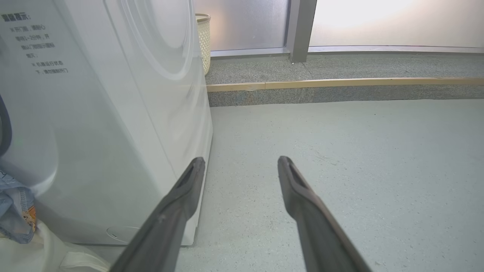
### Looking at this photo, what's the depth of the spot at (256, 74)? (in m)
0.912

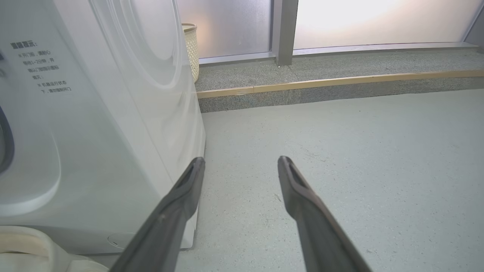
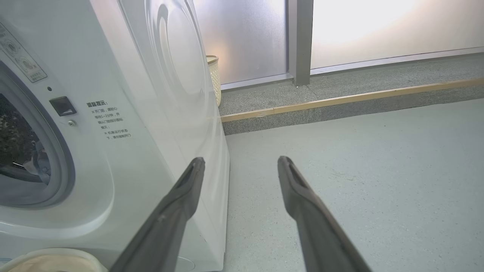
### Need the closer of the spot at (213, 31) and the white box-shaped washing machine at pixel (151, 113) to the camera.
white box-shaped washing machine at pixel (151, 113)

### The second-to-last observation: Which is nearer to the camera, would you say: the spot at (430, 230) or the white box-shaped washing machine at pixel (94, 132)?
white box-shaped washing machine at pixel (94, 132)

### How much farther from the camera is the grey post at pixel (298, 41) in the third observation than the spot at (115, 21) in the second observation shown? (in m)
0.747

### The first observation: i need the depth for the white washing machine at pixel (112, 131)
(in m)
0.199

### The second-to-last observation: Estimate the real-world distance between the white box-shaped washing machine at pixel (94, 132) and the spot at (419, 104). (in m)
1.299

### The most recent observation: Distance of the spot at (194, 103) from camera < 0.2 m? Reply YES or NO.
NO

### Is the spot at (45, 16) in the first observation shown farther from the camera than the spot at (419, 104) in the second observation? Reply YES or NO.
NO

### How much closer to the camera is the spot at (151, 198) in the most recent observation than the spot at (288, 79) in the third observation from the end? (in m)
0.588

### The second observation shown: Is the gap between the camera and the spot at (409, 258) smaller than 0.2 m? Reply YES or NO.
NO

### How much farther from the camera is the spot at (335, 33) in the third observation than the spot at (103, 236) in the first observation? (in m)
0.651

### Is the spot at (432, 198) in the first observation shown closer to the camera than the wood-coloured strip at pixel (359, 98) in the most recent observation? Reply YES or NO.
YES

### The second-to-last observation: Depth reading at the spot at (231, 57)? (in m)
1.070

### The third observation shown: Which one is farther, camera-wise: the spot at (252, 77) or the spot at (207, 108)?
spot at (252, 77)

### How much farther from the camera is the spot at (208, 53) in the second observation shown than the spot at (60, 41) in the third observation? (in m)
0.904

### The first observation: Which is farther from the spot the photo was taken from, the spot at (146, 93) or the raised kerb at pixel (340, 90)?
raised kerb at pixel (340, 90)

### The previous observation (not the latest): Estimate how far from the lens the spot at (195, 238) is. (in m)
0.488

